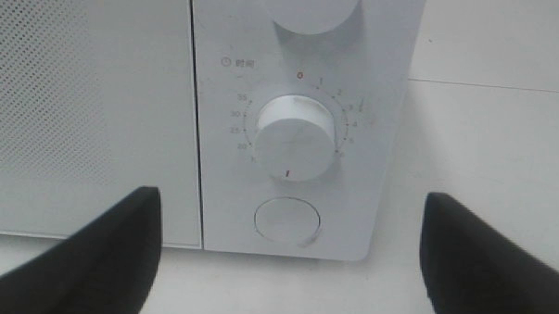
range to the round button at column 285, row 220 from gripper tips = 132 mm
